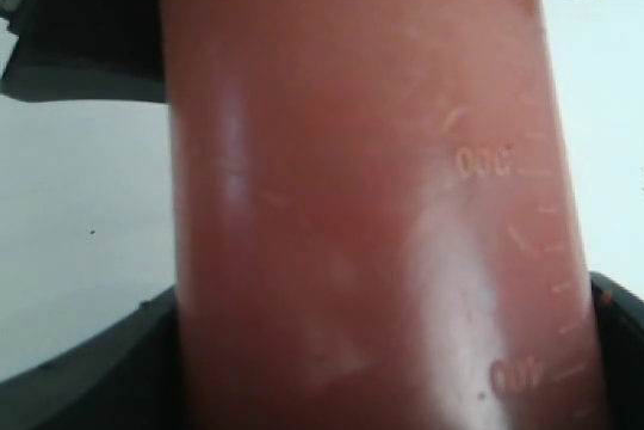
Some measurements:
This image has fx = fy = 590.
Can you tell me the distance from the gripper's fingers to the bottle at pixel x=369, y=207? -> It's 0.053 metres.
